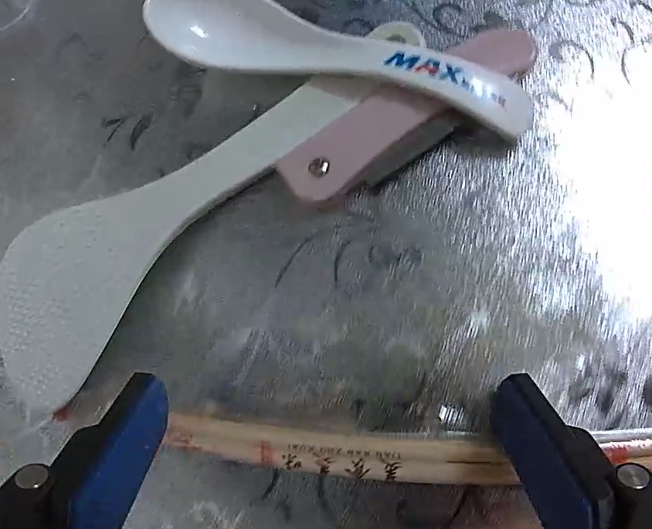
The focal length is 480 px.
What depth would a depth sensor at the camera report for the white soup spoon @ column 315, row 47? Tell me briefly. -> Estimated at 15.3 cm.
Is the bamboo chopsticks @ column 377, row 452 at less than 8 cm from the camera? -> no
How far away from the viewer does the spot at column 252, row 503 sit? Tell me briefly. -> About 12.7 cm from the camera.
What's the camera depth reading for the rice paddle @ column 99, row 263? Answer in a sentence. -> I'd say 14.3 cm.
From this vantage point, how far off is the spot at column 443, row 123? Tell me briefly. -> 14.1 cm.
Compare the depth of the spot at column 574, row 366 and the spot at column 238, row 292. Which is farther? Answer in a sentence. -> It would be the spot at column 238, row 292.
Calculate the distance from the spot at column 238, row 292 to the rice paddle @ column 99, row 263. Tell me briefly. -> Straight line: 4.8 cm.
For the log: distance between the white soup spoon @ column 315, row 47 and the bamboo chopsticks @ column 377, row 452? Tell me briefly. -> Just about 13.0 cm.
